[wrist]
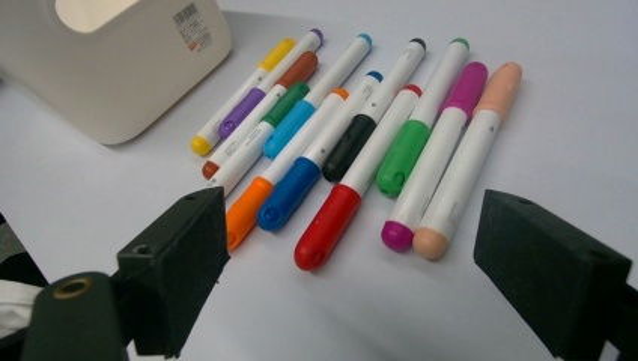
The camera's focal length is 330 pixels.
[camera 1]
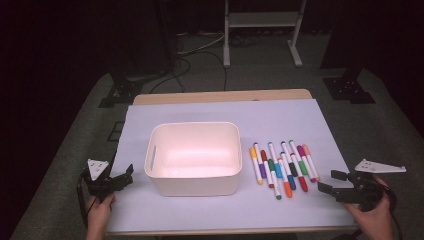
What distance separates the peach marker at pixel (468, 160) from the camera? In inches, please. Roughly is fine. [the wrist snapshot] Maybe 7 in.
